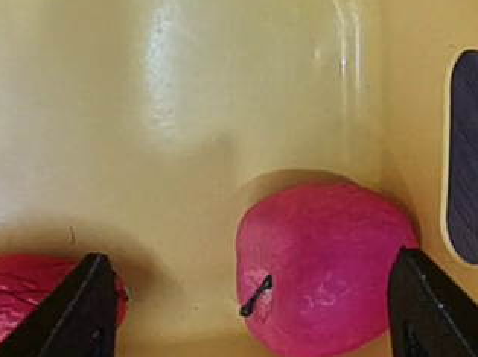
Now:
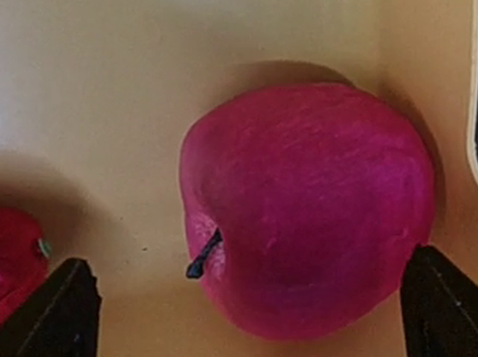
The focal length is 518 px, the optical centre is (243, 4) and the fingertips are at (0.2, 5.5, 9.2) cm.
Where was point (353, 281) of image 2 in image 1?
[361, 308]
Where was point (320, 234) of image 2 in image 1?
[339, 272]
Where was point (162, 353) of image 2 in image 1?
out of view
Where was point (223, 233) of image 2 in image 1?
[273, 274]
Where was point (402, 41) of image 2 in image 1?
[396, 155]
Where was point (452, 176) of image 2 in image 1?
[429, 241]
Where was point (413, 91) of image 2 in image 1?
[403, 188]
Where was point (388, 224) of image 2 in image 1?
[385, 269]
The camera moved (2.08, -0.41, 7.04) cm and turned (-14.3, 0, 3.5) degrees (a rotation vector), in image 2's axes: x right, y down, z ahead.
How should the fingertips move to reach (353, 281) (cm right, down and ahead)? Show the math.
Match in image 1: (361, 308)
Lens distortion: too large to triangulate
Depth ~ 11.3 cm
Right of the camera ~ 2.7 cm
Down from the camera ~ 6.9 cm
Offset = (right, down, depth) - fingertips = (2.7, 6.9, 11.3) - (0.2, 5.5, 9.2) = (2.5, 1.4, 2.1) cm
Between the fingers? no
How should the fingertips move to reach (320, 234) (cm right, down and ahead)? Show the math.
Match in image 1: (339, 272)
Lens distortion: too large to triangulate
Depth ~ 11.3 cm
Right of the camera ~ 1.8 cm
Down from the camera ~ 5.4 cm
Offset = (right, down, depth) - fingertips = (1.8, 5.4, 11.3) - (0.2, 5.5, 9.2) = (1.6, -0.1, 2.1) cm
Between the fingers? no
